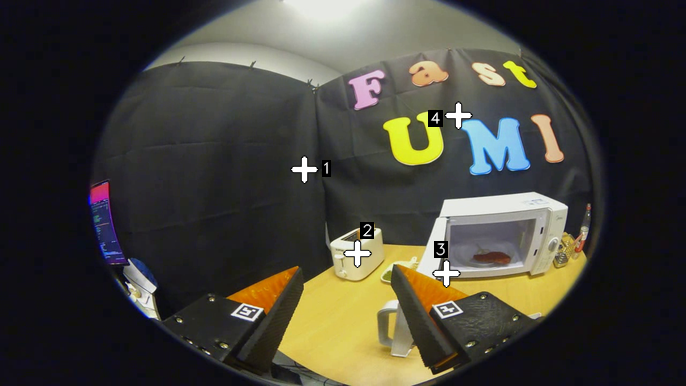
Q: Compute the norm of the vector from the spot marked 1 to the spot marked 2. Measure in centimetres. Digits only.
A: 65.0
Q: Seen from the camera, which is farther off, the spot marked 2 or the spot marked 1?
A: spot marked 1
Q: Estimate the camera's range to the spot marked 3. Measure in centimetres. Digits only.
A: 41.5
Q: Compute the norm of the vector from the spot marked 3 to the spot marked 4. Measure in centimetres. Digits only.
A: 80.4
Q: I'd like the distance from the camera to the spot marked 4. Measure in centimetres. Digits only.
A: 64.4
